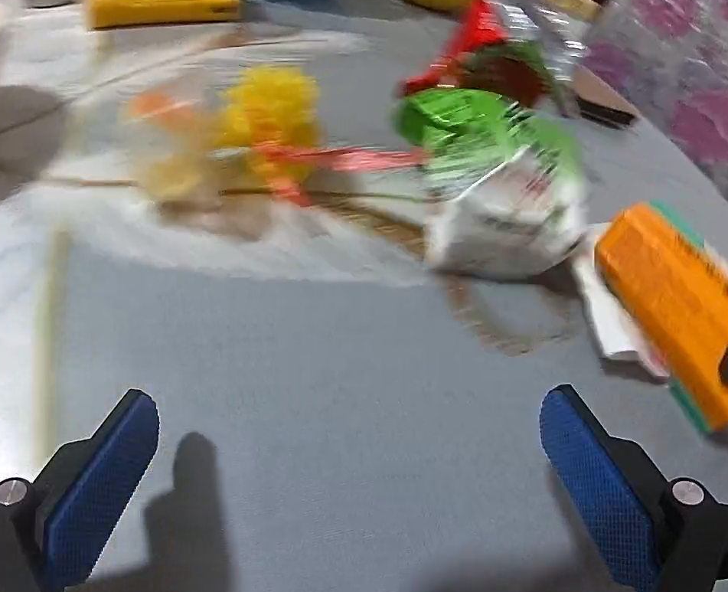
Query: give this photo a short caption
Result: gripper over a cluttered grey surface
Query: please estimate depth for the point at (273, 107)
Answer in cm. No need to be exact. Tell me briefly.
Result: Its depth is about 17 cm.
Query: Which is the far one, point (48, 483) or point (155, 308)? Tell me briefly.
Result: It would be point (155, 308).
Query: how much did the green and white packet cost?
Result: i can't tell what it cost from the photo.
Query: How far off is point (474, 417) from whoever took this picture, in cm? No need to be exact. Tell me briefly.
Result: Around 16 cm.
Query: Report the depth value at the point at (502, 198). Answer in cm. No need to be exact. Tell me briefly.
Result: Estimated at 18 cm.
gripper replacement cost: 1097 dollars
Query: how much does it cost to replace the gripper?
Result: 1097 dollars
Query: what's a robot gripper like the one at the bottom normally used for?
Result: grabbing and holding things
